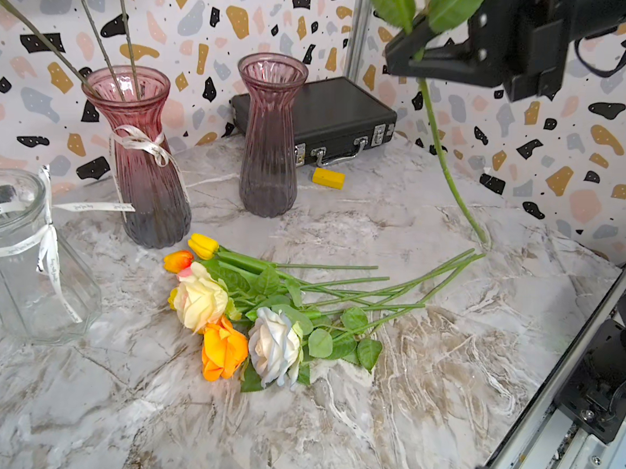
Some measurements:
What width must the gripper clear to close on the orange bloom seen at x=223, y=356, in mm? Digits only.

51

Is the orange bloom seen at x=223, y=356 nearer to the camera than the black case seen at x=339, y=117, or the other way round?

orange bloom

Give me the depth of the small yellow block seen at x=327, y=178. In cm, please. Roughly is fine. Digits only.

69

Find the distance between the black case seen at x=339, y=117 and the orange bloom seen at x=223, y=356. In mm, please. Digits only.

531

